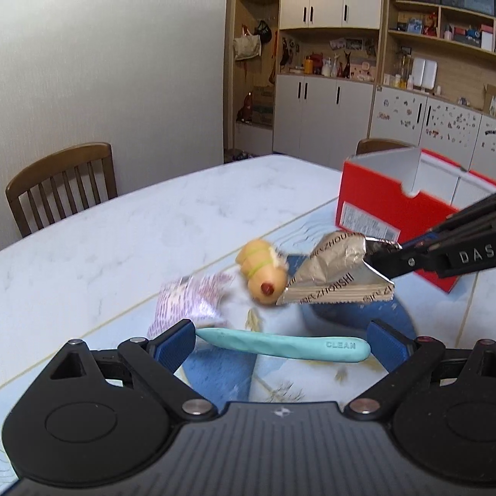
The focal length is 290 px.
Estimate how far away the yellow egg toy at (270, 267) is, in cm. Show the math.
Physical size ≈ 4.3 cm
Endpoints: (247, 279), (285, 261)
Apparent size = √((285 - 247)² + (279 - 261)²) = 42 px
Depth = focal length × physical size / apparent size = 290 × 4.3 / 42 = 29.7 cm
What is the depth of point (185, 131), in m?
1.172
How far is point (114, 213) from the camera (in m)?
0.446
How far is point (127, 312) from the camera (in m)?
0.274
